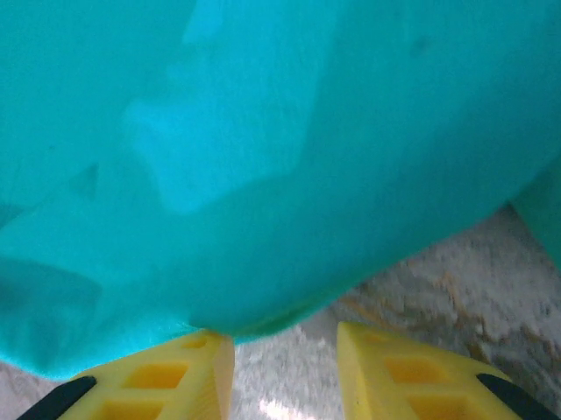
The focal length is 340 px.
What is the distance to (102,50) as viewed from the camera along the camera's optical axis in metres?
0.19

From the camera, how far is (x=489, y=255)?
90 millimetres

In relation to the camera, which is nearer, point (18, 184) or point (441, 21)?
point (441, 21)

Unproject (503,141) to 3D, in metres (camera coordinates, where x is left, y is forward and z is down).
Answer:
(-0.058, 0.089, -0.018)

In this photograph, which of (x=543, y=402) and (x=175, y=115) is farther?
(x=175, y=115)

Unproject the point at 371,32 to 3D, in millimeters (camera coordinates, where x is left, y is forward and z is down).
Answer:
(-28, 108, -57)

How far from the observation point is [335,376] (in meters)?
0.11

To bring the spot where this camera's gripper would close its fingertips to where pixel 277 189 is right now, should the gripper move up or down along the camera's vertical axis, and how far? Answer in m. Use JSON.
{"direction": "up", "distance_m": 0.043}

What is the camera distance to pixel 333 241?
0.360ft

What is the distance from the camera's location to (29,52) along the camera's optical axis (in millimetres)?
239

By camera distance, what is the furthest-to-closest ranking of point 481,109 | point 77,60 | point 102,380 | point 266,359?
point 77,60
point 266,359
point 481,109
point 102,380

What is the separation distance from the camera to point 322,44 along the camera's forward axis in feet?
0.38

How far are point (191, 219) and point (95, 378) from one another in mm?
76

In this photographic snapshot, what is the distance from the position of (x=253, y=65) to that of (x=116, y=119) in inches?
3.65

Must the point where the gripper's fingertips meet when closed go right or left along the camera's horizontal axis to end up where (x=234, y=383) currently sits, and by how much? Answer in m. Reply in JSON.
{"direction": "left", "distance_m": 0.020}

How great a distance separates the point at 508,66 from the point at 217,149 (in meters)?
0.10

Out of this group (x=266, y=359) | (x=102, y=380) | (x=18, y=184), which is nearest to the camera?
(x=102, y=380)

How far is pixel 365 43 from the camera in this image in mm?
109

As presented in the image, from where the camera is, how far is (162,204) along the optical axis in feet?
0.47

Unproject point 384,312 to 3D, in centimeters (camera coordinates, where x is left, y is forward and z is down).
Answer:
(-3.1, 10.4, 3.1)

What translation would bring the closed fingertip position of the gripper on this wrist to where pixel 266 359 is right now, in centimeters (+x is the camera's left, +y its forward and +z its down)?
(0.7, 3.3, 2.0)

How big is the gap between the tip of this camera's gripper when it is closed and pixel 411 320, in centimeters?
3.8

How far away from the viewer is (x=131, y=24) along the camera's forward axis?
0.18 m

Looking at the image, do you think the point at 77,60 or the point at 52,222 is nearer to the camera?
the point at 52,222

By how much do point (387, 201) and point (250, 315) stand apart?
60 mm

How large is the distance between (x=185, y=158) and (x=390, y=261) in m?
0.09

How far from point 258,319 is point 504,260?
77 millimetres
